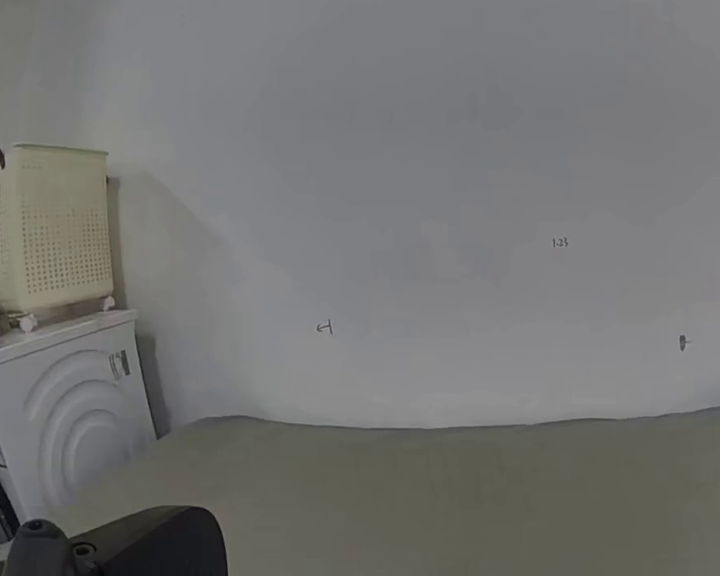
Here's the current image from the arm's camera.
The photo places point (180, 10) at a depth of 130.4 cm.
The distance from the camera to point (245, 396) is 136.4 cm.
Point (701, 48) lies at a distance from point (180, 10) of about 159.1 cm.
